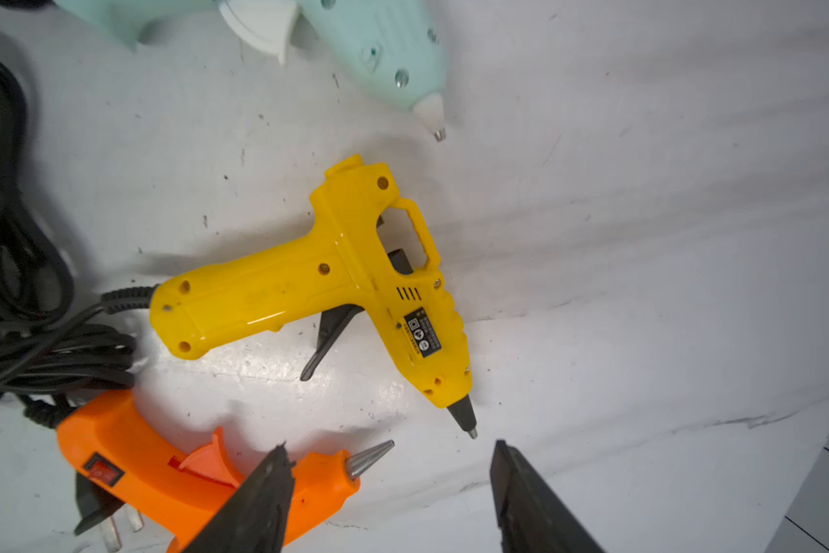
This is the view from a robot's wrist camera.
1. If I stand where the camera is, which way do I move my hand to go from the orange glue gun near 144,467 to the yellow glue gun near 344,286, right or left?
right
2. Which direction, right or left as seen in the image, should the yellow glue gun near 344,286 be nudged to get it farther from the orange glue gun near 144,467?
right
